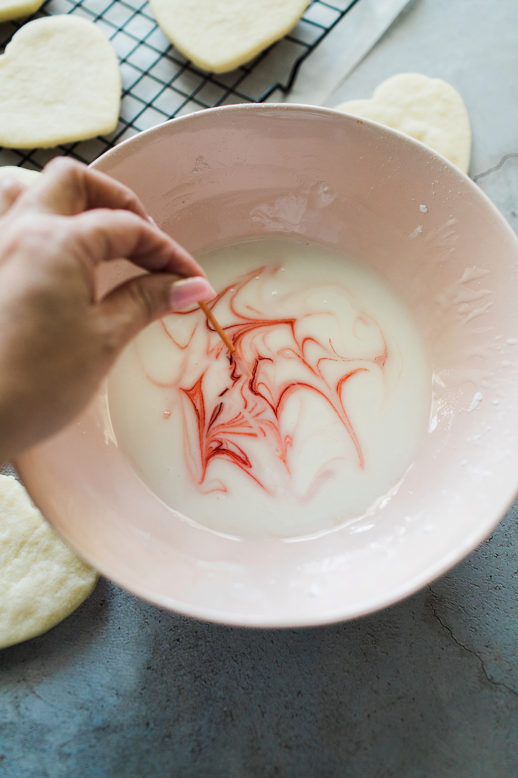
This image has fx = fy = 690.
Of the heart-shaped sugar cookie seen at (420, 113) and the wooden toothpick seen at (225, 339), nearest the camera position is the wooden toothpick.
